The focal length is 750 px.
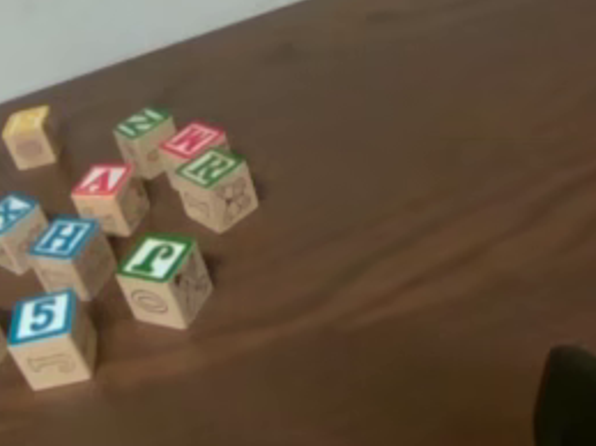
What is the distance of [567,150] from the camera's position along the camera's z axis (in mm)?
393

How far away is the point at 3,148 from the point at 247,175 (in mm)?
234

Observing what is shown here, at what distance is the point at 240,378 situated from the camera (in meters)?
0.32

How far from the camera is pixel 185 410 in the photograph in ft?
1.02

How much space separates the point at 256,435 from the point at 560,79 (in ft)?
0.88

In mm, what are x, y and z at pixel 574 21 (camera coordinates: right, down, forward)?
(164, -124, 490)

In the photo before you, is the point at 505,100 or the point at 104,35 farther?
the point at 104,35

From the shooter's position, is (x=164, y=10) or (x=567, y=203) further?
(x=164, y=10)

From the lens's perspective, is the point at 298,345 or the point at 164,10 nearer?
the point at 298,345

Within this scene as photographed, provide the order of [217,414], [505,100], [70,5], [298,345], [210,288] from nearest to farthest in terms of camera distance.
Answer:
[217,414], [298,345], [210,288], [505,100], [70,5]

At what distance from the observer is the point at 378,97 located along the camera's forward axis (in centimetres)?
46.8

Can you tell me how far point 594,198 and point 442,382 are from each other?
121 mm

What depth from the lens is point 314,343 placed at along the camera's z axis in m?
0.33

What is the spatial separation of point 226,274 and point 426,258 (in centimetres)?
9.3

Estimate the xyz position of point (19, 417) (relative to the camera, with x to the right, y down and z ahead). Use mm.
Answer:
(-123, 87, 322)

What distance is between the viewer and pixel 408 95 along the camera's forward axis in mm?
463

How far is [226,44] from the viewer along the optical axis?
1.893ft

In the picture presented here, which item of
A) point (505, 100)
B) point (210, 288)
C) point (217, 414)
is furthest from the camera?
point (505, 100)

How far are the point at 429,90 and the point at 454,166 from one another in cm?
7.7

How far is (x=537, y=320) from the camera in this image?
12.44 inches

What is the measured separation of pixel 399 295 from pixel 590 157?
12.1cm

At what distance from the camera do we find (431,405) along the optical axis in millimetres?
294

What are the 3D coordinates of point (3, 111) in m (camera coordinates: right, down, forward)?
(-0.240, -0.091, 0.577)
